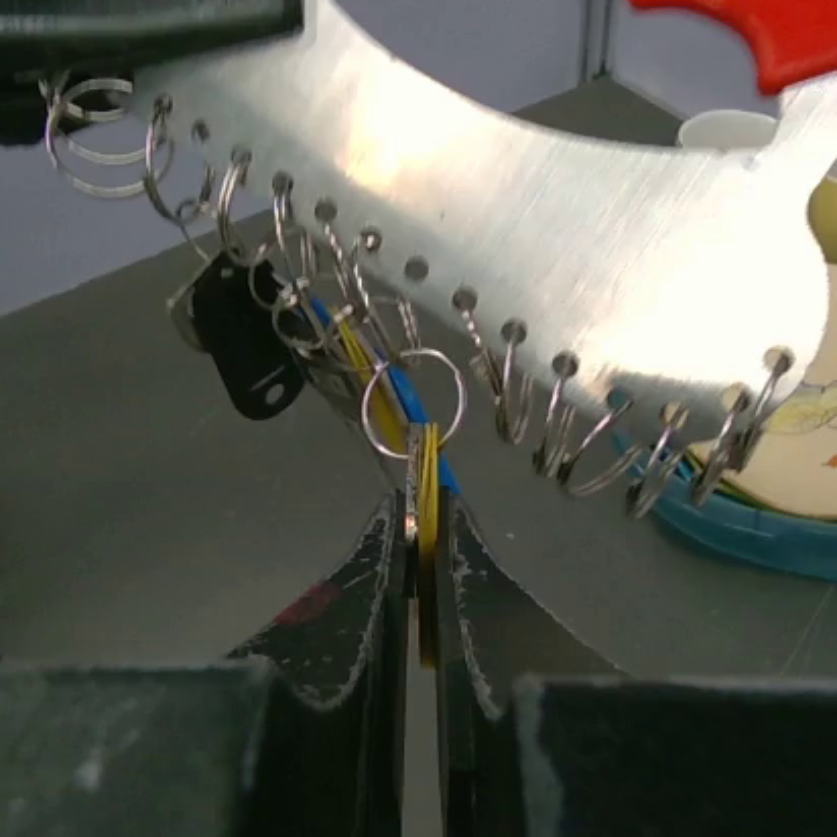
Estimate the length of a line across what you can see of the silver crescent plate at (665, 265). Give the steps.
Physical span ≈ 11.1 cm
Edge pixels: (204, 151), (824, 262)
Span in pixels = √((824 − 204)² + (262 − 151)²) = 630 px
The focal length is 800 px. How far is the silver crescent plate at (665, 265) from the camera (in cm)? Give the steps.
Distance = focal length × physical span ÷ span in pixels = 800 × 11.1 ÷ 630 = 14.1 cm
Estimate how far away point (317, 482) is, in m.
0.517
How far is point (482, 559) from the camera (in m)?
0.110
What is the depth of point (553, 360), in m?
0.137
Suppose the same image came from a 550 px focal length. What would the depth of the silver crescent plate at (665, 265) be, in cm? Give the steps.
Distance = focal length × physical span ÷ span in pixels = 550 × 11.1 ÷ 630 = 9.7 cm
